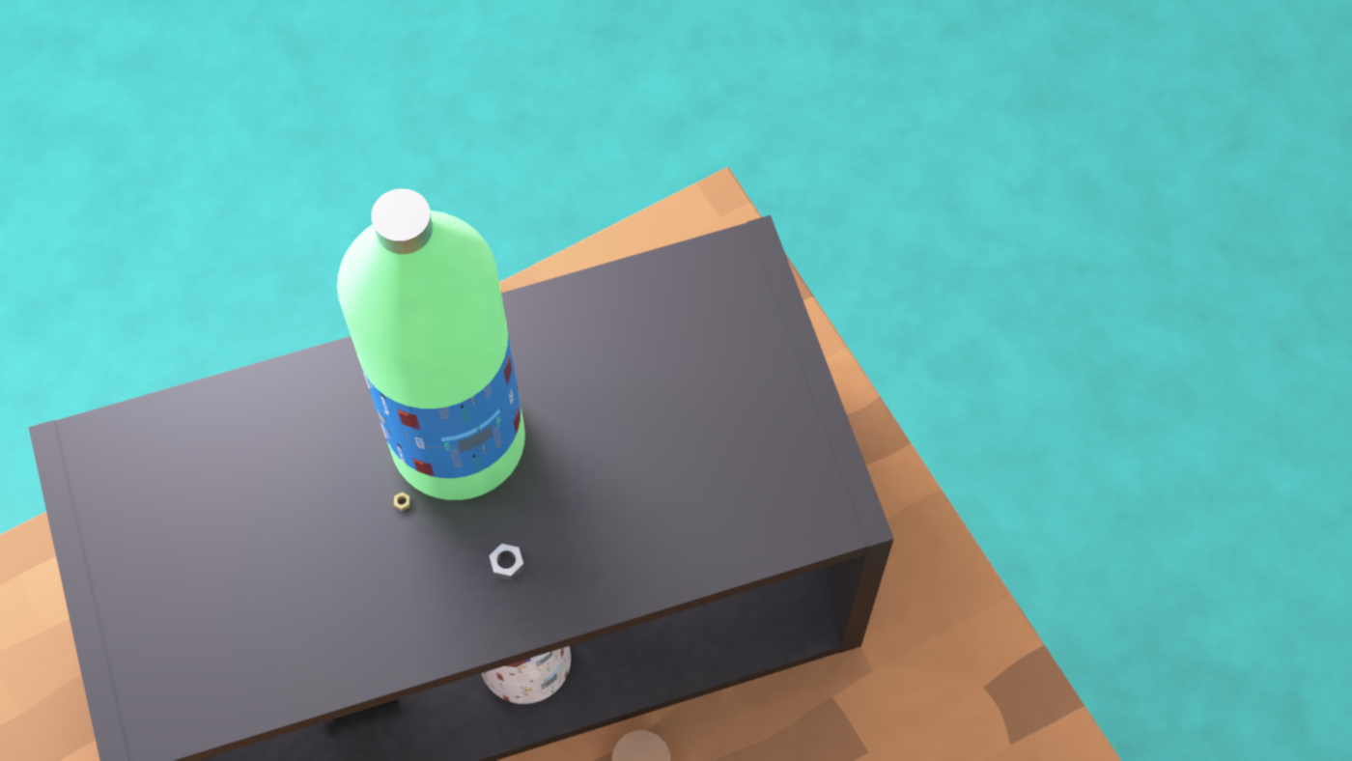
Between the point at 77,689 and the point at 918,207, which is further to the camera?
the point at 918,207

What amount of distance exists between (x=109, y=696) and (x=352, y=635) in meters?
0.153

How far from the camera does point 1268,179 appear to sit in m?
2.509

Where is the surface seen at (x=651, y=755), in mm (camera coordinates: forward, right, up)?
(1511, -18, -271)

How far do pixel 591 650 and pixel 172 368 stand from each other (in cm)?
102.9

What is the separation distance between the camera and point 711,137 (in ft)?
8.301

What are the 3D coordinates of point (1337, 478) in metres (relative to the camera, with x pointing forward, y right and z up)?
(2.359, 0.747, -0.111)

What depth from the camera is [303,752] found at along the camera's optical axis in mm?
1516

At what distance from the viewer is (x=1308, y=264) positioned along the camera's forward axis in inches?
97.04

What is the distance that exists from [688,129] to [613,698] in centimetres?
113.9

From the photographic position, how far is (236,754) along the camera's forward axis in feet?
4.971

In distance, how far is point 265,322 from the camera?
2.433 metres

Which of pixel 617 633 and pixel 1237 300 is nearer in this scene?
pixel 617 633

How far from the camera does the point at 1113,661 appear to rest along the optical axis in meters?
2.275

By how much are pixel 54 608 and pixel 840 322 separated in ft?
3.640

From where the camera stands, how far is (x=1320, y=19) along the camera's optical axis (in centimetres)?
259.8

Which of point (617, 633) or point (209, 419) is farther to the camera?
point (617, 633)
